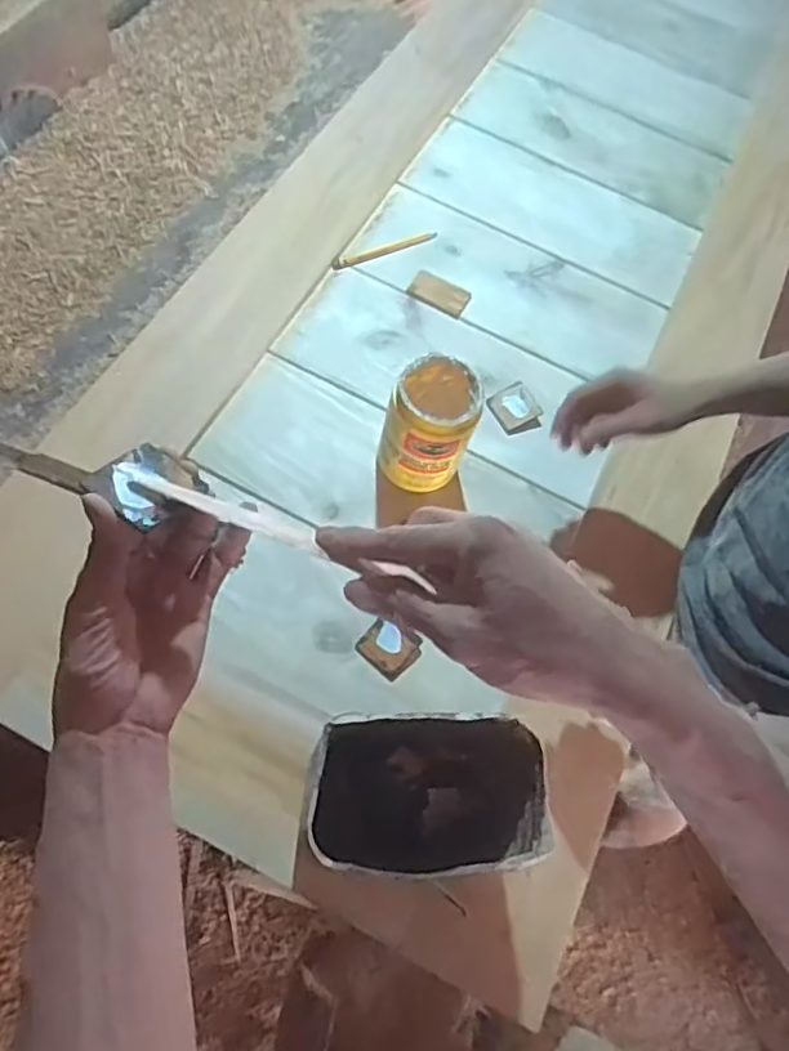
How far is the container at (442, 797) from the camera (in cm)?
65.2
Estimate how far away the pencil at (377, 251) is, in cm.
98.6
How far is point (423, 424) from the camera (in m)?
0.738
